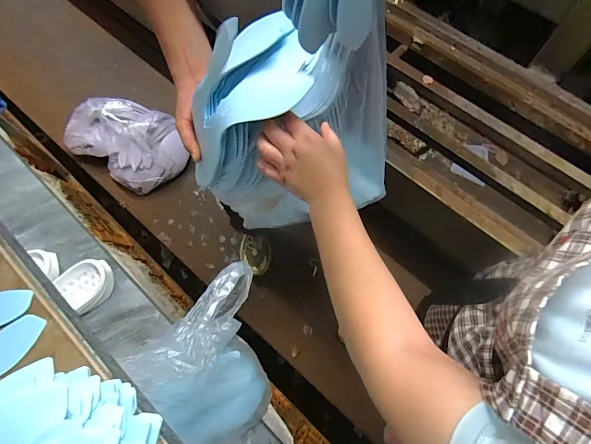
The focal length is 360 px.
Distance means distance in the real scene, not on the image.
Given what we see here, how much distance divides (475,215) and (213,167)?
733 mm

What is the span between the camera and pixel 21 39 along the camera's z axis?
6.072 feet

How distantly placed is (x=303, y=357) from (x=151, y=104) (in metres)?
1.47

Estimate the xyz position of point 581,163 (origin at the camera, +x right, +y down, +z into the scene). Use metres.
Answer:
(0.847, -0.173, 1.056)

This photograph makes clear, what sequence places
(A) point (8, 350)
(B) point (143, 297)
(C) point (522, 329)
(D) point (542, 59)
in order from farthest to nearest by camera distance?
1. (D) point (542, 59)
2. (B) point (143, 297)
3. (A) point (8, 350)
4. (C) point (522, 329)

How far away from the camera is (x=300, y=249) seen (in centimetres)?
142.0

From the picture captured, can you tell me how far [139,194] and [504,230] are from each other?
1318 millimetres

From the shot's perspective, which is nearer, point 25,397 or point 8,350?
point 25,397

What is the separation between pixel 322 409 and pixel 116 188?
1.31m

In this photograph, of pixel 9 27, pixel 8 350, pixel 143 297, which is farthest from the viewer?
pixel 9 27

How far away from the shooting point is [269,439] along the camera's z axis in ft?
2.10

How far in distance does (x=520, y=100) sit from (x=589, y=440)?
1218 mm

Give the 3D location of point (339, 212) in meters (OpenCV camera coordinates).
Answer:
(0.049, -0.010, 0.397)

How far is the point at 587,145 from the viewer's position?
3.480 ft

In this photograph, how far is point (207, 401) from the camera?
55.1cm

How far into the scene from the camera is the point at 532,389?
0.579 feet

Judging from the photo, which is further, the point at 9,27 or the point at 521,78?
the point at 9,27

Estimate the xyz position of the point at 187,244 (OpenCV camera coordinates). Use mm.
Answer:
(-426, 87, 1398)

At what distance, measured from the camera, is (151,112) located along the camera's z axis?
1.49m

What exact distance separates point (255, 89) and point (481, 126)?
90.6cm

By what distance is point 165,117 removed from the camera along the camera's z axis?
1.46m

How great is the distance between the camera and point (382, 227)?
113.9 centimetres

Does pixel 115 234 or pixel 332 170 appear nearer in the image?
pixel 332 170
